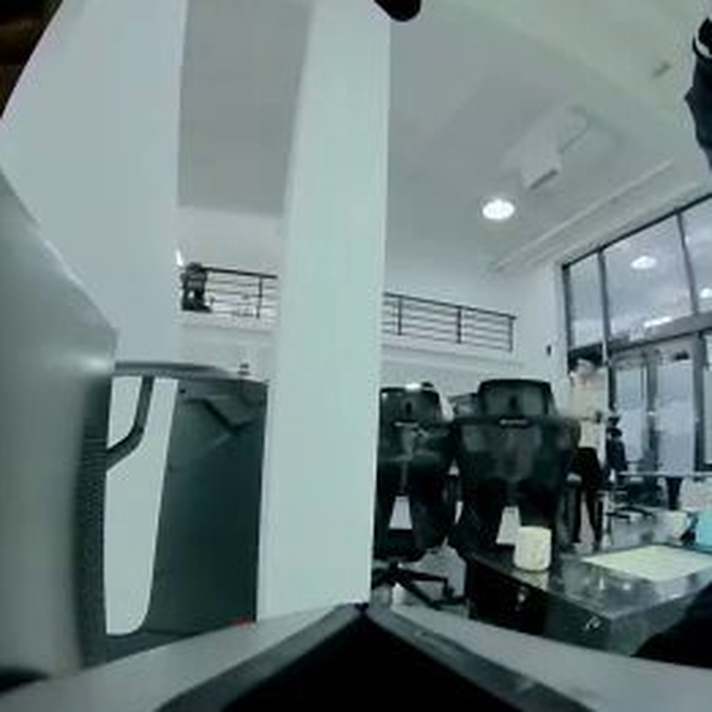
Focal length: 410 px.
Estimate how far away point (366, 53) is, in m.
0.900
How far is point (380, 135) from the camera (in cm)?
88.5
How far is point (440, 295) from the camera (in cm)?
725.0
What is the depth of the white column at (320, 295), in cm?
84.5
